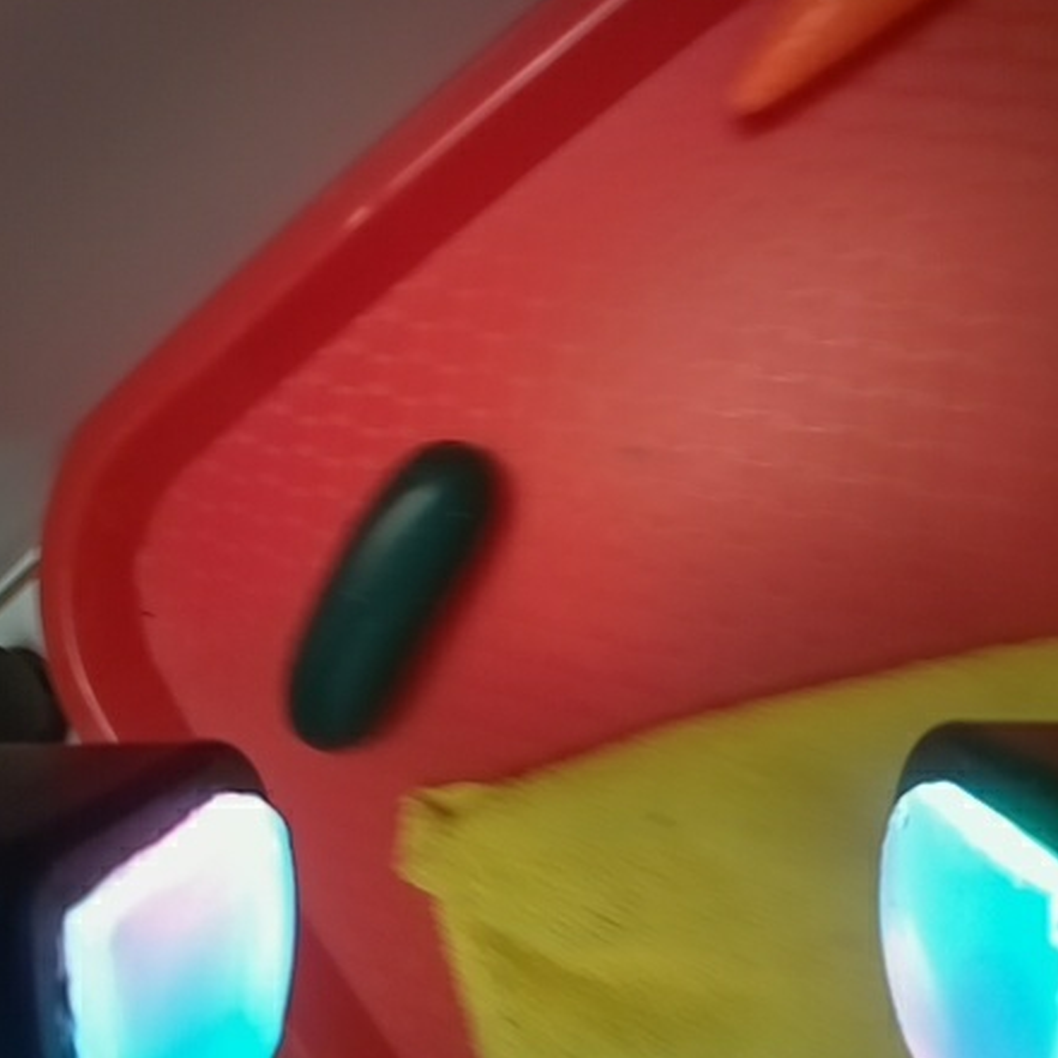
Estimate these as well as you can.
> i need the depth for the pickle located at <392, 588>
About 17 cm from the camera.
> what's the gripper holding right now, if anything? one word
nothing
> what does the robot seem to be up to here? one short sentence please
it seems to be reaching toward items on a tray, maybe to pick one up.
> Check the length of the pickle located at <392, 588>.
I'd put the pickle located at <392, 588> at 8 cm.
> Grasp planning: width of the pickle located at <392, 588>?
3 cm
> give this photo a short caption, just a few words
gripper over a red tray of items
